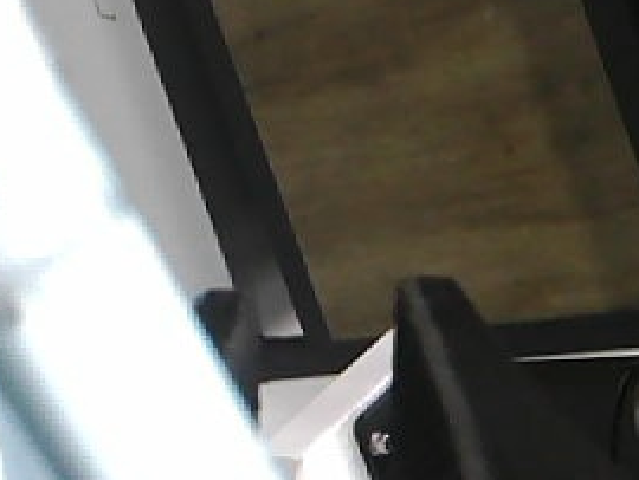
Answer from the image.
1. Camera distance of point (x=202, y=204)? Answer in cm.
138.8 cm
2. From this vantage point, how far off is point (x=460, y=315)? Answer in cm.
11.0 cm
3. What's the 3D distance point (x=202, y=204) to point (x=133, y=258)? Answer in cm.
133.7 cm
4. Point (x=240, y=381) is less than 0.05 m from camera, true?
no
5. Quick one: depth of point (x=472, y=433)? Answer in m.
0.085 m
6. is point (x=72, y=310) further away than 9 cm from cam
no
